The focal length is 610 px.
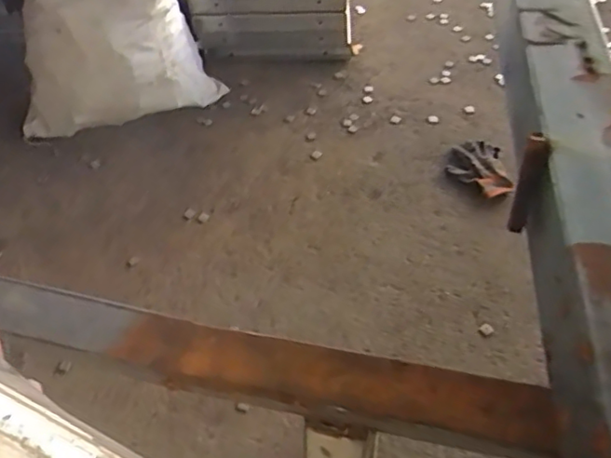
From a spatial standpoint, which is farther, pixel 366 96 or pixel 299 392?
pixel 366 96

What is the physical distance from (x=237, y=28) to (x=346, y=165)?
1.721ft

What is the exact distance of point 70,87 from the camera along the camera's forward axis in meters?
1.453

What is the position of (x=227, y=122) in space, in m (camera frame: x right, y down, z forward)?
(-0.205, -0.281, 1.595)

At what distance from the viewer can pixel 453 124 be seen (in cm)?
153.5

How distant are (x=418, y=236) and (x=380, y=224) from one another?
0.090 metres

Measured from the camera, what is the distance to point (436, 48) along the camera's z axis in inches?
68.91

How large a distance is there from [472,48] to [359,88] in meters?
0.345

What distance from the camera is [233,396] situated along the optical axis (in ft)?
1.515

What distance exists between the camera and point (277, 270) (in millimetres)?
1319

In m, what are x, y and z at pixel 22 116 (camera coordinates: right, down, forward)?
(-0.754, -0.300, 1.617)

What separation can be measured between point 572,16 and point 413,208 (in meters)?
0.823

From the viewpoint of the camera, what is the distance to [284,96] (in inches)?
63.95

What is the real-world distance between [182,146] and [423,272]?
0.712m

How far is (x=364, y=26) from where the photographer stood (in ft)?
5.780

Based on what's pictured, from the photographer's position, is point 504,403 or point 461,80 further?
point 461,80

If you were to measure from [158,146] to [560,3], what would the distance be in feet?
3.828

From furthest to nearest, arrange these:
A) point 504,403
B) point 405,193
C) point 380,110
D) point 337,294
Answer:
1. point 380,110
2. point 405,193
3. point 337,294
4. point 504,403

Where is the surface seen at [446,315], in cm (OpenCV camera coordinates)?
(28.6, 17.5, 123.0)

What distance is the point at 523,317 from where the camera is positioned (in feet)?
3.981

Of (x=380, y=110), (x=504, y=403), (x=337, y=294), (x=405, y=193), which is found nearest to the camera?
(x=504, y=403)

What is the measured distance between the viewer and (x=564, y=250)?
43.8cm

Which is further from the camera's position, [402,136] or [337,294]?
[402,136]
